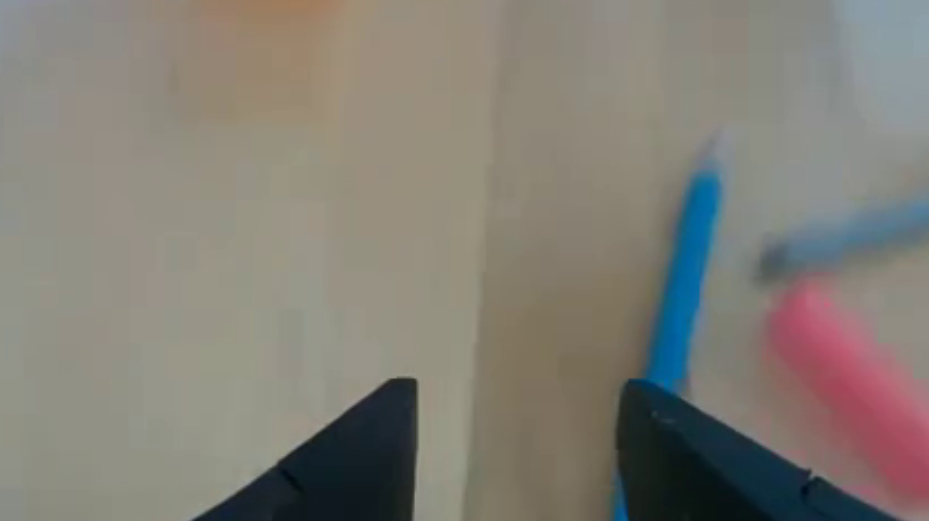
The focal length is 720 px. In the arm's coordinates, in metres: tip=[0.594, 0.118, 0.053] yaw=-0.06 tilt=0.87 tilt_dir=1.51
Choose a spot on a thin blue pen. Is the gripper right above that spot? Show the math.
Thin blue pen: at (682, 283)
Where the gripper would land: (508, 482)
Gap right in the image ≈ 0.040 m
Gap up in the image ≈ 0.044 m
Image right, in the arm's axes = (cos(yaw), sin(yaw)) = (cos(-0.06), sin(-0.06)) = (0.998, -0.060)
Image up, in the arm's axes = (-sin(yaw), cos(yaw)) = (0.060, 0.998)
Move = gap right × image right + gap up × image up = 0.040 × (0.998, -0.060) + 0.044 × (0.060, 0.998) = (0.043, 0.042) m
Goal = tip + move = (0.594, 0.118) + (0.043, 0.042) = (0.637, 0.160) m
Distance to move = √(0.043² + 0.042²) = 0.060 m
Lined up (within 0.02 m)? 0.060 ≥ 0.02, so no
